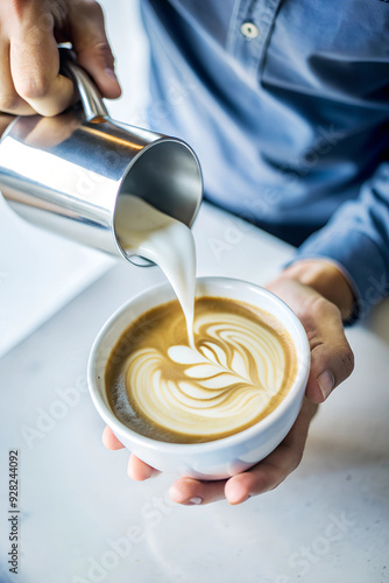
[request] What's the actual width across the white ceramic cup at (223, 448)? (in inches) Return JSON.
[reply] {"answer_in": 4.4}
[request] How wide is the cup rim at (223, 440), so I know how far to open the claw? (in inches) Return JSON.
[reply] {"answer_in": 4.5}
[request] Taking depth into account, what's the distance between the white ceramic cup at (223, 448) and the cup rim at (223, 440)? (in inches) Return JSON.
[reply] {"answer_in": 0.2}
[request] How far does the cup rim at (223, 440) lie from the point of view of this shot? (in inches) Return JSON.
[reply] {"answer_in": 17.2}
